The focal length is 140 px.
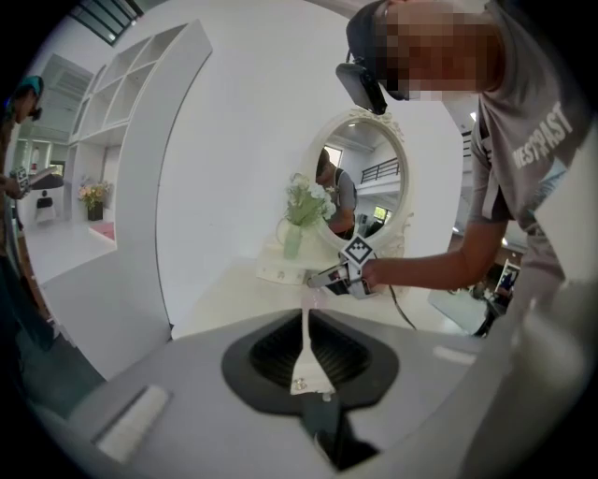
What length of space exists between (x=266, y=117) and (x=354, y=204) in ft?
1.806

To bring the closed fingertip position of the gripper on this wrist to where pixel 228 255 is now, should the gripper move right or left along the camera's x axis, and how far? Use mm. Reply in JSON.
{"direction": "left", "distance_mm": 347}

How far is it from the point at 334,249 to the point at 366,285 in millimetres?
298

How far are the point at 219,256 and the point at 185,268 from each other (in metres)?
0.221

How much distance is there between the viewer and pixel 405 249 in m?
0.680

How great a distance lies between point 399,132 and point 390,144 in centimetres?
9.5

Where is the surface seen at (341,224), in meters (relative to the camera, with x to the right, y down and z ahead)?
(0.178, -0.065, 0.618)

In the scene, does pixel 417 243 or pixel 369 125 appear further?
pixel 417 243

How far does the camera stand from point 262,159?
529mm

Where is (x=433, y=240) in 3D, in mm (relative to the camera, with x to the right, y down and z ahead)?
(874, 15, 740)

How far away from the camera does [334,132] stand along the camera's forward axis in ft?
1.611

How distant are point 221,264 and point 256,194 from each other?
0.366m

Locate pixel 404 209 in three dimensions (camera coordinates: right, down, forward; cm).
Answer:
(53.4, -15.4, 63.5)

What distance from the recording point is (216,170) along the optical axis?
20.54 inches

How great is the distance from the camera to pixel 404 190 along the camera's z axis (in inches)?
24.39

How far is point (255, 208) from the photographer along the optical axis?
57.1 cm

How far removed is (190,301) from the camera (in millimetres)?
601

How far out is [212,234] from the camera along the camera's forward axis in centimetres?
58.1

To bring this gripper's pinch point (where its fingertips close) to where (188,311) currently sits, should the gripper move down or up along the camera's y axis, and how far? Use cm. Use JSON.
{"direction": "down", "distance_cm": 34.2}

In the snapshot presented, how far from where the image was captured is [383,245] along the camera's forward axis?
0.650 meters

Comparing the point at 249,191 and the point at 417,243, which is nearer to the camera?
the point at 249,191

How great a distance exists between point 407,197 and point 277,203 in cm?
66.4

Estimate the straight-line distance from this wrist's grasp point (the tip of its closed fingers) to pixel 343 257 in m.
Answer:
0.257

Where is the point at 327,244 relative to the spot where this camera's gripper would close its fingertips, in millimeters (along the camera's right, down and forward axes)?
(103, -27, 492)
